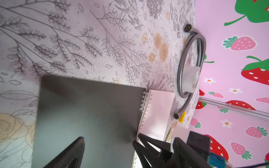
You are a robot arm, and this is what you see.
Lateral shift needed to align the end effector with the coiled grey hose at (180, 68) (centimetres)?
17.4 cm to the right
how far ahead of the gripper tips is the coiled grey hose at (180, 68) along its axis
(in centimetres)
about 26.3 cm
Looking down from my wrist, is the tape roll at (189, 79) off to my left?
nope
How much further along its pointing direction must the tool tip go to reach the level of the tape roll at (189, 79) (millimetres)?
about 264 mm
